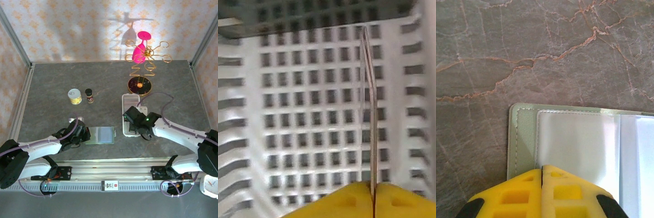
Pixel <373, 5> sits 136 mm from the camera.
From the lens, pixel <226, 65> is about 170 mm away.
In camera coordinates, pixel <327, 150> has a depth of 170 mm.
The photo places pixel <227, 176> at a depth of 169 mm.
Comparing how far pixel <307, 55> and pixel <330, 209> are from the camera, the nearer is pixel <330, 209>.
From pixel <283, 74> to pixel <327, 150> it is 41 mm.
